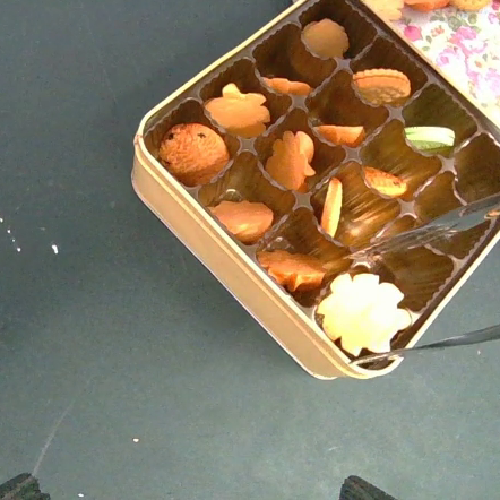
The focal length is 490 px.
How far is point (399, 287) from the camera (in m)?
0.285
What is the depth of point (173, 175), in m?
0.281
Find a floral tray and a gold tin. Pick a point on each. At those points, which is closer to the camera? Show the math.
Floral tray: at (494, 46), depth ≈ 38.5 cm
Gold tin: at (457, 177), depth ≈ 31.2 cm
Depths: 31.2 < 38.5
Closer: gold tin
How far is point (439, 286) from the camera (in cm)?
26.3
